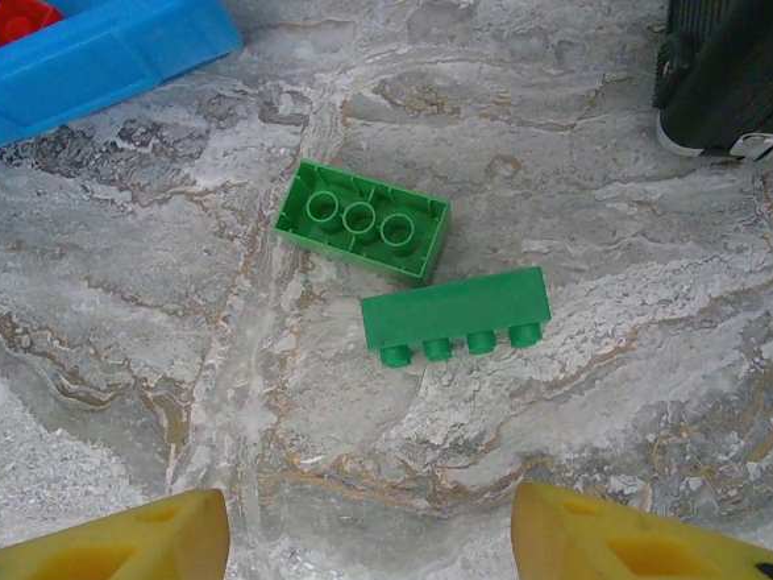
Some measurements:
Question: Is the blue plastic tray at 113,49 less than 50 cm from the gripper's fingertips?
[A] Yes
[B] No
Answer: A

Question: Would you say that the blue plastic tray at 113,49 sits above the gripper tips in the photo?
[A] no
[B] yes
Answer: B

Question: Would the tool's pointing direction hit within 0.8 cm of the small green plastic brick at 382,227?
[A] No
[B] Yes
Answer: A

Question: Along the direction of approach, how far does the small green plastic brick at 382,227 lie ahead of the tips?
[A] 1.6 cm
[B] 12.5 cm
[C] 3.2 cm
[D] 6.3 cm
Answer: B

